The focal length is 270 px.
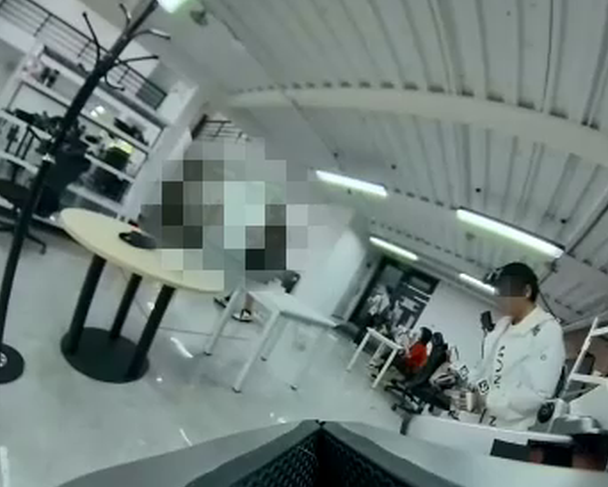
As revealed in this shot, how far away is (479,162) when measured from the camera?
8.073ft

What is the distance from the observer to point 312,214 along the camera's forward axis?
604.0cm

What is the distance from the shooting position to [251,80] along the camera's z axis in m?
3.424

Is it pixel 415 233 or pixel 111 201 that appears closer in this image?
pixel 111 201

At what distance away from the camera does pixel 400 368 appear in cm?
376.8

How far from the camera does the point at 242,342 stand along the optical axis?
2850 millimetres

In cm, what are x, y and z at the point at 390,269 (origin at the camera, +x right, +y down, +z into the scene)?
(186.4, 52.9, 563.6)

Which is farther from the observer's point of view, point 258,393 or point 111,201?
point 111,201

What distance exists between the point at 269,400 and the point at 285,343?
1.678 meters

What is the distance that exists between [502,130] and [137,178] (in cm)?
408.7

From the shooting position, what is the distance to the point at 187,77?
351.5 cm

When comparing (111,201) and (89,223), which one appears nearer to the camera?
(89,223)

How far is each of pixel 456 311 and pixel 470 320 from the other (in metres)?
0.409

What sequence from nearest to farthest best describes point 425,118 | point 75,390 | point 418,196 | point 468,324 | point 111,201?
point 75,390, point 425,118, point 111,201, point 418,196, point 468,324

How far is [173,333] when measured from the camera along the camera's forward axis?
85.57 inches

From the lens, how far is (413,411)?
3.049 metres

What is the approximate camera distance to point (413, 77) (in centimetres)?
203.0

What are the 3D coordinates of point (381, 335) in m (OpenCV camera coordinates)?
(1.230, 1.432, 3.980)

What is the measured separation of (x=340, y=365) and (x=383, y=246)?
2843 mm

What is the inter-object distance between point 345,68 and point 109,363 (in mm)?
3013

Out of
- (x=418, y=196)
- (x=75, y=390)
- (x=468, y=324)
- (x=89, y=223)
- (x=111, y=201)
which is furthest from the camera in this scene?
(x=468, y=324)

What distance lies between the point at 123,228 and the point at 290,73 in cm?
245.3

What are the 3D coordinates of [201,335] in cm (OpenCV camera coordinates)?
(-103.1, 88.9, 249.3)
